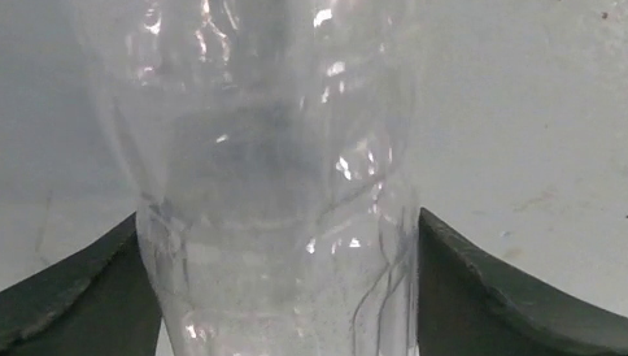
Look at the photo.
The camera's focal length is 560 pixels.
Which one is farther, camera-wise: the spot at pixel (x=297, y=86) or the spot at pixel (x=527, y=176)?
spot at pixel (x=527, y=176)
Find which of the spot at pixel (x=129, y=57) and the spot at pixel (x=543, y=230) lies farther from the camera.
spot at pixel (x=543, y=230)
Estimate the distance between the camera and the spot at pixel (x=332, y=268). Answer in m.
0.168
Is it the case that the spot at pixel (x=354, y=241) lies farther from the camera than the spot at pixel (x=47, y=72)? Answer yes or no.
yes
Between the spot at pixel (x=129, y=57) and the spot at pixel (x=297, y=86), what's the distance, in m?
0.043
